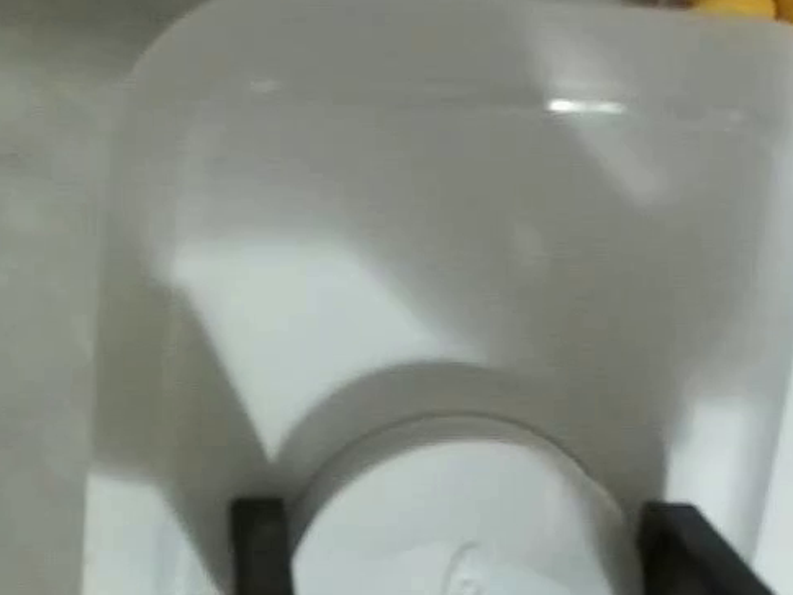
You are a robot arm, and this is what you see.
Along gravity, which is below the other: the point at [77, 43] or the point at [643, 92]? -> point at [77, 43]
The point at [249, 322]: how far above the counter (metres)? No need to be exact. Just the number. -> 0.25
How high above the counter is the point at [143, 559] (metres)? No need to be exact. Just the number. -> 0.26
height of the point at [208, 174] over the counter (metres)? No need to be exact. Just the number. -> 0.25
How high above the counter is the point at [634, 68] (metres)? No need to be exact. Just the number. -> 0.24
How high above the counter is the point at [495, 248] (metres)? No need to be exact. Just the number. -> 0.25
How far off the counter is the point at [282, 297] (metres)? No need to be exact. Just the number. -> 0.25
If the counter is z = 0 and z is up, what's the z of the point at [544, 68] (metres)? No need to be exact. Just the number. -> 0.25
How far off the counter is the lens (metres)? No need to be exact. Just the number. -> 0.40
